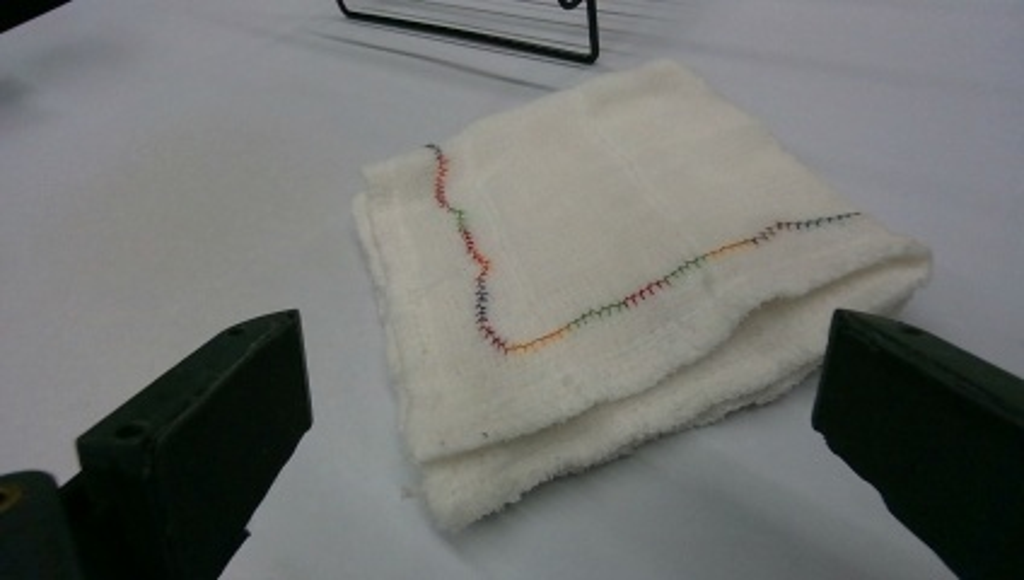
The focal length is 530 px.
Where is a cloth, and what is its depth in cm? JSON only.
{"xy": [629, 279], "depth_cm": 15.2}
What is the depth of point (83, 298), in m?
0.22
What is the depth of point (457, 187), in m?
0.19
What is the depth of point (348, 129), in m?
0.26
